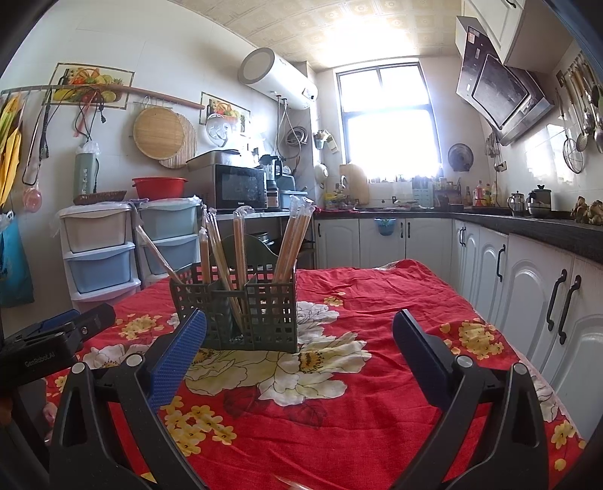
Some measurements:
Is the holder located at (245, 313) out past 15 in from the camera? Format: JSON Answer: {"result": false}
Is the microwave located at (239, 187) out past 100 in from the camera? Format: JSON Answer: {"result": false}
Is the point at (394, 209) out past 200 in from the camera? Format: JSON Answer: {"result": false}
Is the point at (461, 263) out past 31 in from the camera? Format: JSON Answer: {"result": true}
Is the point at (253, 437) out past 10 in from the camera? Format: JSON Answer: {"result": false}
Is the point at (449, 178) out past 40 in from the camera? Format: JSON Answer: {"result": true}
